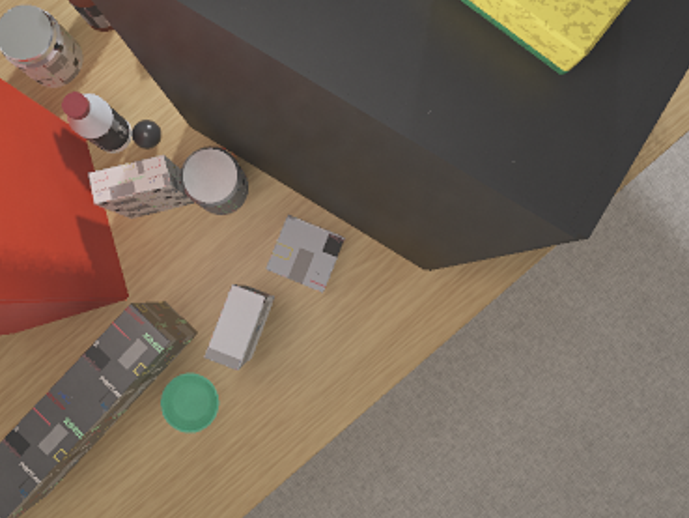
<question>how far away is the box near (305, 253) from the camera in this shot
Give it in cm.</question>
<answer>97.2 centimeters</answer>
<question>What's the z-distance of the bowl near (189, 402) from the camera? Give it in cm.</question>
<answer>98.2 centimeters</answer>
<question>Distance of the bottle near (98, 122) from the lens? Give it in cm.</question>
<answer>87.2 centimeters</answer>
